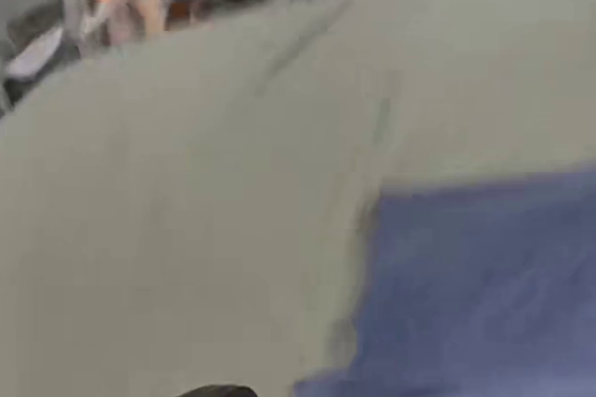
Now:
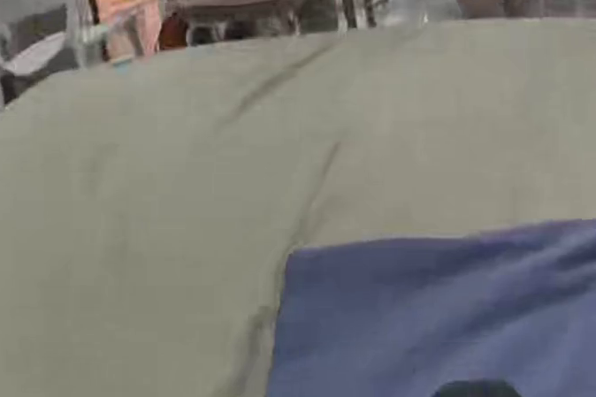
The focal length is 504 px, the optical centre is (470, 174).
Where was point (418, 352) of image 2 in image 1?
[527, 323]
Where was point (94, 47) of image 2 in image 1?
[95, 35]
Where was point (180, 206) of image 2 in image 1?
[226, 187]
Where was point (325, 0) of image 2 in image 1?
out of view
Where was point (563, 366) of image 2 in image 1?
out of view
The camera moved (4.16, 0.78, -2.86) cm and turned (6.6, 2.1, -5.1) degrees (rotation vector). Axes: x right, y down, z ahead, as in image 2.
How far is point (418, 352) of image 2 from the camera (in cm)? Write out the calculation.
In image 1: (527, 323)
Lens distortion: too large to triangulate
Estimated depth ≈ 27.5 cm
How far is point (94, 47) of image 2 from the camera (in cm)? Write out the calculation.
In image 1: (95, 35)
Lens distortion: too large to triangulate
Estimated depth ≈ 127.4 cm
